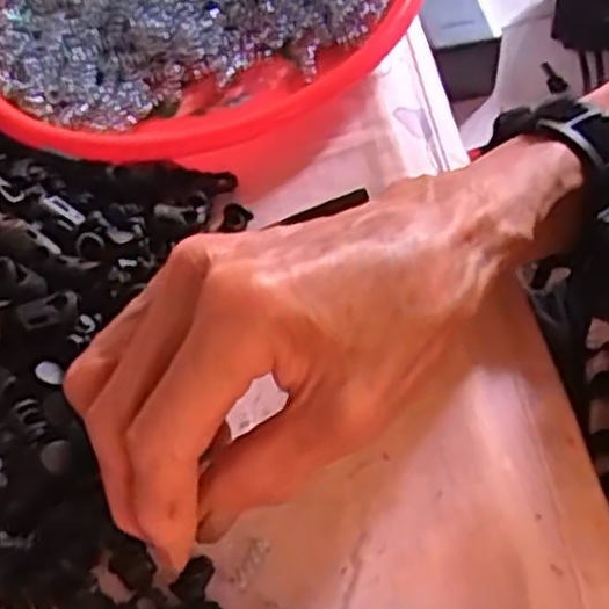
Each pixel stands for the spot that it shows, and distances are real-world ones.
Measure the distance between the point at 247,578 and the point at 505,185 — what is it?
149mm

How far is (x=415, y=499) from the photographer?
29.4 centimetres

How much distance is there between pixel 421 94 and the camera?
405 mm

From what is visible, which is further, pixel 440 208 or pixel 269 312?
pixel 440 208

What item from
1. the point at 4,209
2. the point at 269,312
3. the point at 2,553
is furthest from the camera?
the point at 4,209

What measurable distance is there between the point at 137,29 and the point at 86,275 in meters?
0.147

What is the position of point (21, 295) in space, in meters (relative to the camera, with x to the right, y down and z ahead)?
(-0.097, -0.003, 0.310)

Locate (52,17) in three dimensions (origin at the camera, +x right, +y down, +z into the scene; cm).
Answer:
(-11.9, -13.6, 41.9)

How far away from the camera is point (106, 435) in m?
0.245

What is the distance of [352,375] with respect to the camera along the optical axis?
23.9 centimetres

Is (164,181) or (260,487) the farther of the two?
(164,181)

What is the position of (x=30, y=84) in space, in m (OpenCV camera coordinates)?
(-0.126, -0.101, 0.408)

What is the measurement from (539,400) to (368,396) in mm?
112

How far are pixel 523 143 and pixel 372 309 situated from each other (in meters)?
0.123

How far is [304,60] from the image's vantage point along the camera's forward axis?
1.356 feet

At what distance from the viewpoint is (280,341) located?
0.746 feet

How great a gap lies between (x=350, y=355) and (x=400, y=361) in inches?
0.59

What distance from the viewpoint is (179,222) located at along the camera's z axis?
349 mm

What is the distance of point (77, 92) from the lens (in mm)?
405

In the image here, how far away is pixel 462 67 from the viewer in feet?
1.876

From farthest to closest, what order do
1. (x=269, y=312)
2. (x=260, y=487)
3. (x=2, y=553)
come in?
(x=2, y=553)
(x=260, y=487)
(x=269, y=312)

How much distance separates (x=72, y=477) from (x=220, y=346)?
97 millimetres

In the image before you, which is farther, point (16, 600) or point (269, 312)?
point (16, 600)
